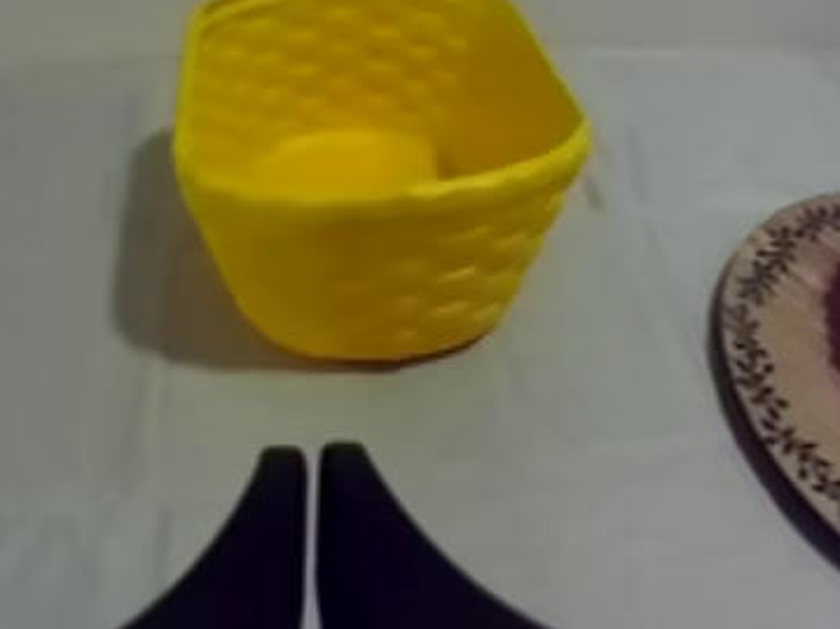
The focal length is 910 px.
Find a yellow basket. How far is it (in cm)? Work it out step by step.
Pixel: (373, 272)
Opposite edges: (176, 167), (579, 167)
Apparent size = 579 - 176 = 403 px
Actual size ≈ 17.6 cm
Depth = focal length × actual size / apparent size = 910 × 17.6 / 403 = 39.7 cm
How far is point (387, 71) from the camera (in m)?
0.569
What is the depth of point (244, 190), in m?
0.370
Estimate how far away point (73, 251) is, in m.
0.526
